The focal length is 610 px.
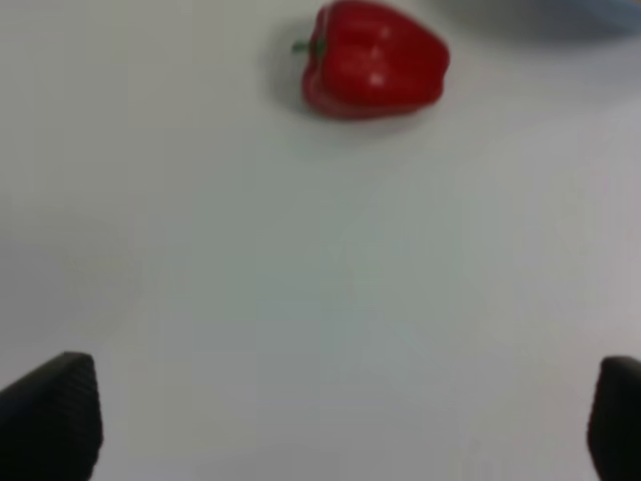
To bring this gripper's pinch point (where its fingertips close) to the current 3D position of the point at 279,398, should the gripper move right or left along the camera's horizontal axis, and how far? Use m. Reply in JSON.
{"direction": "left", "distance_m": 0.034}

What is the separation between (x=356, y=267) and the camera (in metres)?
0.408

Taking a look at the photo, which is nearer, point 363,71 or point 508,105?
point 363,71

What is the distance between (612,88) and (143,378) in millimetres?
367

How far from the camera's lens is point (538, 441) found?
1.296 ft

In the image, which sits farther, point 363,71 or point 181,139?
point 181,139

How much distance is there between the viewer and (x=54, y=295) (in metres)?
0.416

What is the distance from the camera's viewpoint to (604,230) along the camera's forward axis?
1.311ft

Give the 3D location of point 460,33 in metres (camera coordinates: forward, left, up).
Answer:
(0.415, -0.091, 0.143)

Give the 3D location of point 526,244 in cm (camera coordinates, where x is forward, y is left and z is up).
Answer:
(40.2, -13.2, 0.0)

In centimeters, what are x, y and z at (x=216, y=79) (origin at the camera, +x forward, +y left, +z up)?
(42.3, 7.6, 11.4)

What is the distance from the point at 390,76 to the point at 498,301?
0.161 m

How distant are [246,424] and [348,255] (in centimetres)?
13.1

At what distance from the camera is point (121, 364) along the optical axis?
0.411m

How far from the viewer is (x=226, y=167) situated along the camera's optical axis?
41.8cm

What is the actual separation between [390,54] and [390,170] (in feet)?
0.260

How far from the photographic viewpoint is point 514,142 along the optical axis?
1.336 ft

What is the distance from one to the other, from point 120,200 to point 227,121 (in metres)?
0.091

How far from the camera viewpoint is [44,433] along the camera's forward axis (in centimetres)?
10.2

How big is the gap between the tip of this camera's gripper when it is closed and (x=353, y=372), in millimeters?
285

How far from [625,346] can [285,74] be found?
0.287 meters

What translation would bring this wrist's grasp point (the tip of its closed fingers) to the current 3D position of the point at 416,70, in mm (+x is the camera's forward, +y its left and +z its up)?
(246, -51, 135)

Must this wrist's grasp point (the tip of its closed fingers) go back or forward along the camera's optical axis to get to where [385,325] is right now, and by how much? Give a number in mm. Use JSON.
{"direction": "forward", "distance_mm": 280}

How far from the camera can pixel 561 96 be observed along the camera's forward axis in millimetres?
408
